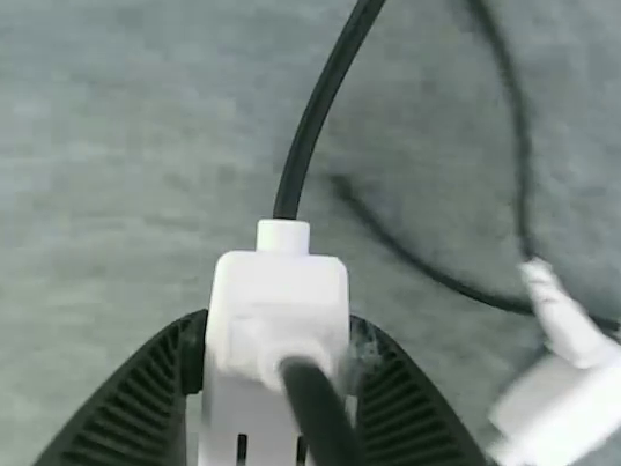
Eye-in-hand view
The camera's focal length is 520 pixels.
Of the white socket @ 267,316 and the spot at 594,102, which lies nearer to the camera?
the white socket @ 267,316
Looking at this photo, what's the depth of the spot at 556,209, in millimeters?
~199 mm
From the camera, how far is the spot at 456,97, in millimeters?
~196 mm
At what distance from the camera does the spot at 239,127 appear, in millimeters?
~192 mm
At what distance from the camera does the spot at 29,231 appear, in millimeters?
~190 mm
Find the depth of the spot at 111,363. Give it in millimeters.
~194 mm
